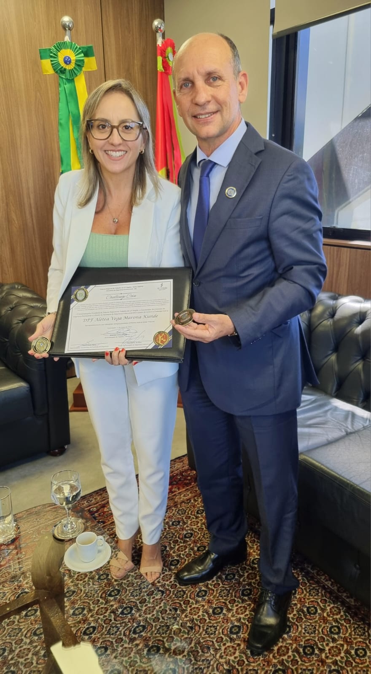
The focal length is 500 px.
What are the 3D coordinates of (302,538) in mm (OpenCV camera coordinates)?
(407, 700, 1743)

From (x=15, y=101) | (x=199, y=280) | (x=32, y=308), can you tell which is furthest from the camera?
(x=15, y=101)

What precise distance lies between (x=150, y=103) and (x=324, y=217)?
1.62 m

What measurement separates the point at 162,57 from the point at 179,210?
5.91 ft

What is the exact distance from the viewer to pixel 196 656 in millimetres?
1079

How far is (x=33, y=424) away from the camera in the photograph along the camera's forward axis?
2.49m

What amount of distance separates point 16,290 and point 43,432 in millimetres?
870

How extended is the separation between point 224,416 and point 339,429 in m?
0.52

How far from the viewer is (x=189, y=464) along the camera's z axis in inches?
95.4

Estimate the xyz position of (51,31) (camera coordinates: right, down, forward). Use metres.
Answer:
(-0.84, -1.91, 3.15)

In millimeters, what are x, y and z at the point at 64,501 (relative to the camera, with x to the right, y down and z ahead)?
(-326, 443, 1357)

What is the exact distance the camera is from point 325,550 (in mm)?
1658

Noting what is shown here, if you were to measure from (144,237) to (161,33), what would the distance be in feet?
6.71

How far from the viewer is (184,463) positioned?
2.49m

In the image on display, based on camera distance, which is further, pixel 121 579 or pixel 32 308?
pixel 32 308

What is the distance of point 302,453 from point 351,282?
118 cm

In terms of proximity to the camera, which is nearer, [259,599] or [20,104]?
[259,599]

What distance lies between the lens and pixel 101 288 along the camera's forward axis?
1.48 meters

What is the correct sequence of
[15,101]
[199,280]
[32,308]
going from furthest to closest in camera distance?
[15,101]
[32,308]
[199,280]

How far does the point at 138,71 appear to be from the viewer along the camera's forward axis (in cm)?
354

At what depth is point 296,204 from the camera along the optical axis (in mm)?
1244

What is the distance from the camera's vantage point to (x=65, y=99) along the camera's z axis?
2795 mm

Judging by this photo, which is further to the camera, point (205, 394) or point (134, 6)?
point (134, 6)
